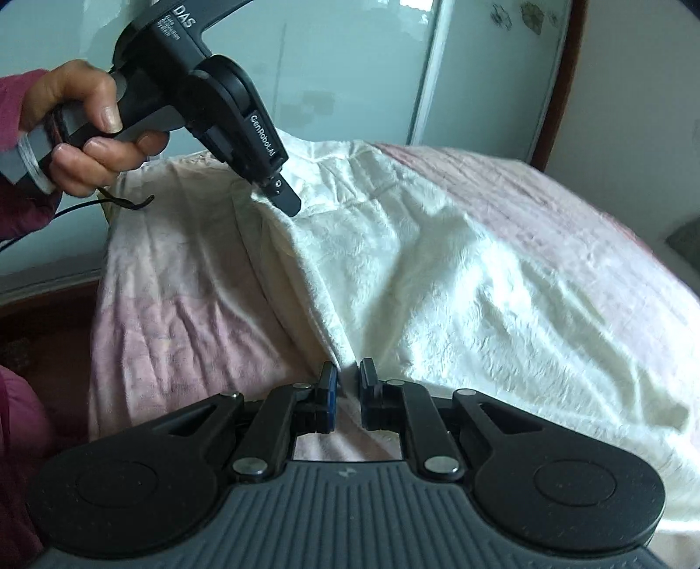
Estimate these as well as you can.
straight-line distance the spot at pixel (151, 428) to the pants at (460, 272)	21 centimeters
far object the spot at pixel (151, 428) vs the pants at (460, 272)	The pants at (460, 272)
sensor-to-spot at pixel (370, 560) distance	4 centimeters
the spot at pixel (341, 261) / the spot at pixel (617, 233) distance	62 centimeters
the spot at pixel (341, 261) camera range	23 centimeters
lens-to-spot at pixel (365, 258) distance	24 centimeters
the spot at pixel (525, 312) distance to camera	22 centimeters
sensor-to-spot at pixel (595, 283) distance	30 centimeters
